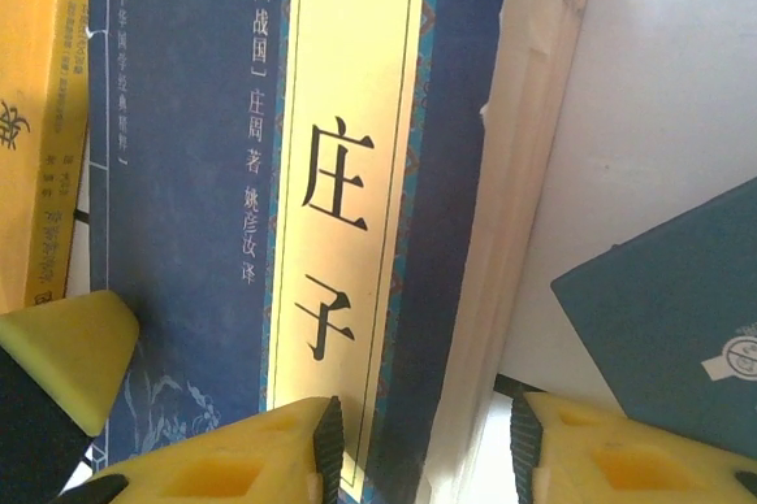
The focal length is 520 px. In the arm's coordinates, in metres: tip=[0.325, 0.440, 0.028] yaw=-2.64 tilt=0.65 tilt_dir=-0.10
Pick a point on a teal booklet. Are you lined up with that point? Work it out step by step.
Teal booklet: at (716, 292)
Going straight down, the gripper lands at: (437, 413)
Offset right in the picture ≈ 0.045 m
Offset up in the picture ≈ 0.029 m
Picture right, in the arm's axes = (cos(yaw), sin(yaw)) = (cos(-2.64), sin(-2.64)) = (-0.877, -0.481)
Picture up, in the arm's axes = (-sin(yaw), cos(yaw)) = (0.481, -0.877)
Move = offset right · picture right + offset up · picture up = 0.045 · (-0.877, -0.481) + 0.029 · (0.481, -0.877) = (-0.026, -0.047) m
New position = tip + move = (0.325, 0.440) + (-0.026, -0.047) = (0.299, 0.393) m
Distance to move = √((-0.026)² + (-0.047)²) = 0.054 m
Lined up (within 0.02 m)? 0.054 ≥ 0.02, so no
